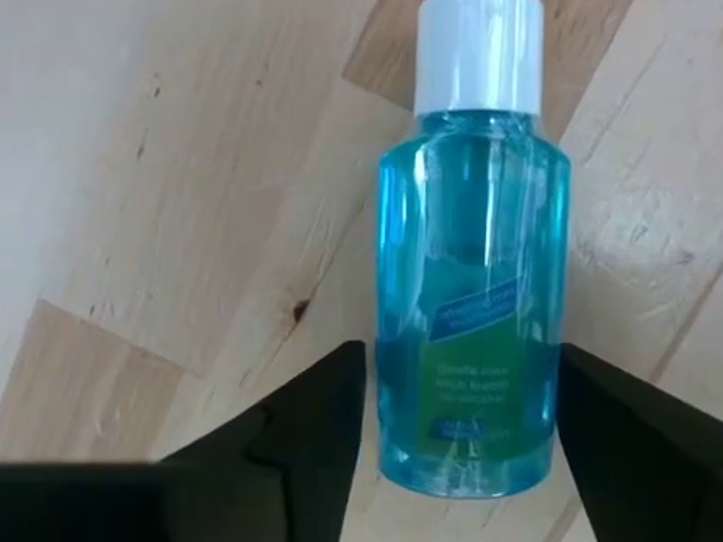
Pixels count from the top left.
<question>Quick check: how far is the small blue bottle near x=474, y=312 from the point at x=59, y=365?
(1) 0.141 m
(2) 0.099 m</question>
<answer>2</answer>
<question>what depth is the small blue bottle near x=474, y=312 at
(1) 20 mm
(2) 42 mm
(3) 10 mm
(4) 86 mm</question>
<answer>4</answer>
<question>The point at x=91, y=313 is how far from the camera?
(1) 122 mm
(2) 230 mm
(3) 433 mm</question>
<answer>1</answer>
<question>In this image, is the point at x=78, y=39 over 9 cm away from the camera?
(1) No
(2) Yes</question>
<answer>2</answer>
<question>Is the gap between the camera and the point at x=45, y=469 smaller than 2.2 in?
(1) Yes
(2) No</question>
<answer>1</answer>
